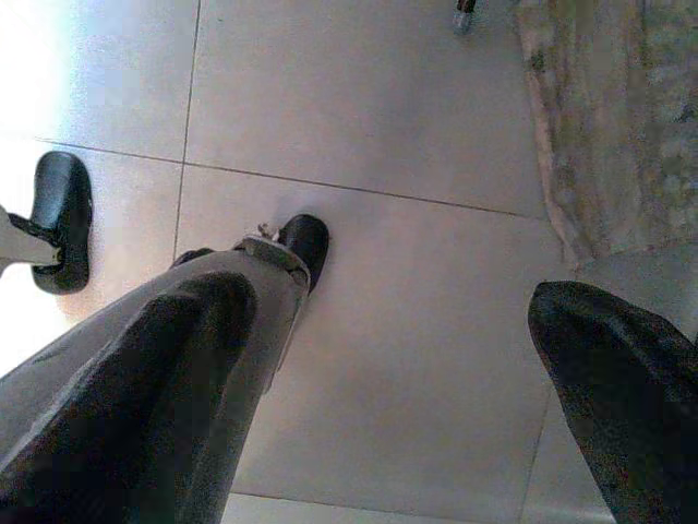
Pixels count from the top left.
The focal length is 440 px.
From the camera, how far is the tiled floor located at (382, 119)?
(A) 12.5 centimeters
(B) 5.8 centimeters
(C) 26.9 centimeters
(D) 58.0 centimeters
D
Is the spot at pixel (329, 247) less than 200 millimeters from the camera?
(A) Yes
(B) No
B
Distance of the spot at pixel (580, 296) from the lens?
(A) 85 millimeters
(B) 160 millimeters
A
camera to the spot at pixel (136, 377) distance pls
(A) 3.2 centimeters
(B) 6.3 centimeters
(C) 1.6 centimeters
B
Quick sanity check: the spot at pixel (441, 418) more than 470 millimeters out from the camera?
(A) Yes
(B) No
A
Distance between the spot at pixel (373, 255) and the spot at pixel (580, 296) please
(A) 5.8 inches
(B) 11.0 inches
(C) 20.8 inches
C
